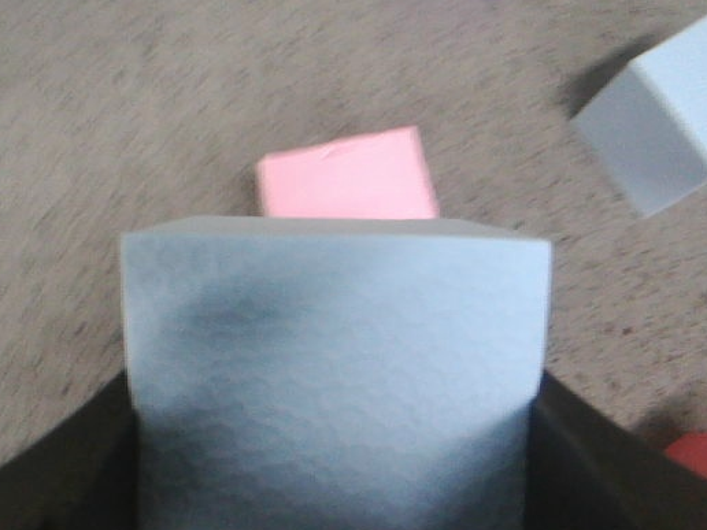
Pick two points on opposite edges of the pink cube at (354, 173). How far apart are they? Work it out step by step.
Real span: about 6.6 cm
Opposite edges: (258, 173), (428, 173)
Span in the image = 428 - 258 = 170 px
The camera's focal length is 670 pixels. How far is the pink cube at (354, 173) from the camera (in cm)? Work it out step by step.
Depth = focal length * real span / span in the image = 670 * 6.6 / 170 = 26.0 cm
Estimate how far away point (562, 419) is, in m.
0.090
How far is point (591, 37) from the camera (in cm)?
34.9
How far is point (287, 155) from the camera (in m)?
0.259
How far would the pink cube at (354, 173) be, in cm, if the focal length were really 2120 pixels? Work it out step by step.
Depth = focal length * real span / span in the image = 2120 * 6.6 / 170 = 82.3 cm
